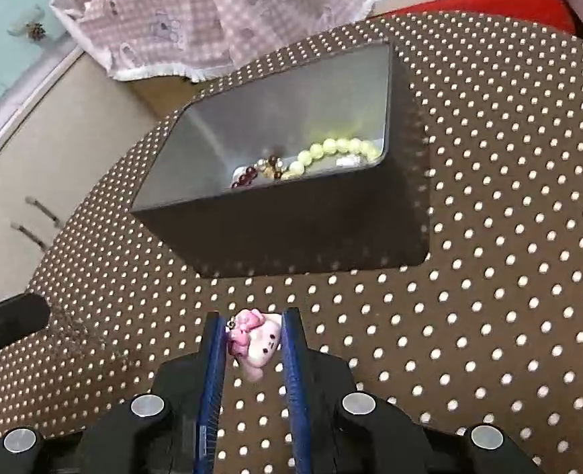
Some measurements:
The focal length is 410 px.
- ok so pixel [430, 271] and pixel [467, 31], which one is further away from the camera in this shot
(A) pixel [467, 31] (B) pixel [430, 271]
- (A) pixel [467, 31]
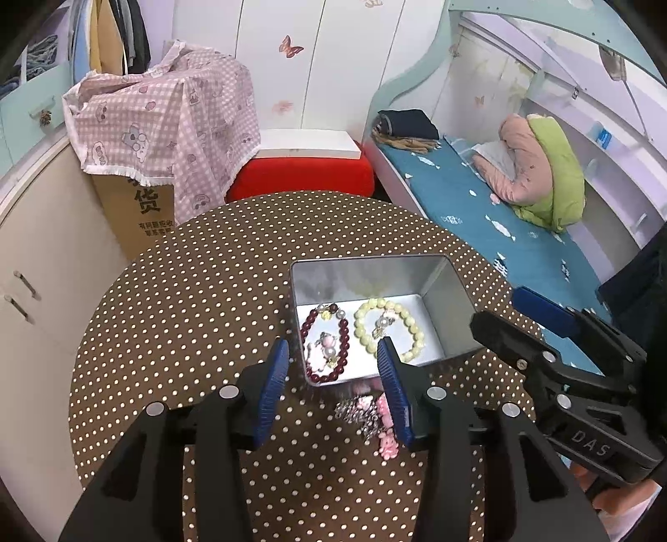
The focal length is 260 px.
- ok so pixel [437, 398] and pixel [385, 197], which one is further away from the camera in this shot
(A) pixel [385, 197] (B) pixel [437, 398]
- (A) pixel [385, 197]
